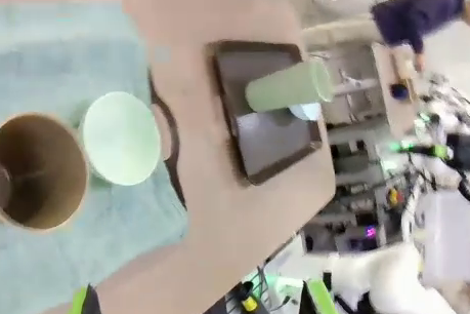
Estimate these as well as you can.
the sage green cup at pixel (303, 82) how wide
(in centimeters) 6.9 cm
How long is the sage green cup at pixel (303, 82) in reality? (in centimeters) 17.4 cm
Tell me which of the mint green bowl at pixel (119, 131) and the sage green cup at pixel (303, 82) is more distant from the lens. The sage green cup
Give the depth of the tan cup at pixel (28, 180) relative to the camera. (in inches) 13.6 in
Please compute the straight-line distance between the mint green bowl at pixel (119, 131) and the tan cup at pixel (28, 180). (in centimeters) 13.1 cm
